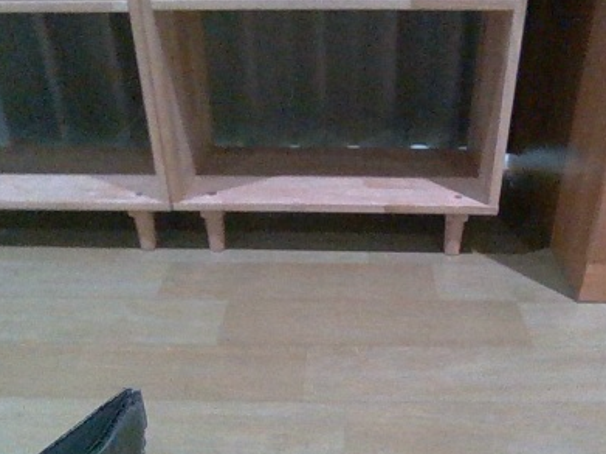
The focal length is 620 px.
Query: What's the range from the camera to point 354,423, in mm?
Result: approximately 808 mm
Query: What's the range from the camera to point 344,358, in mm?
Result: approximately 922 mm
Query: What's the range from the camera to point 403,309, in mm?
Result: approximately 1023 mm
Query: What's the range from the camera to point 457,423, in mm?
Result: approximately 799 mm
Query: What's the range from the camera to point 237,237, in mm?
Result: approximately 1216 mm
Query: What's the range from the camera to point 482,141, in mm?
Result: approximately 1142 mm
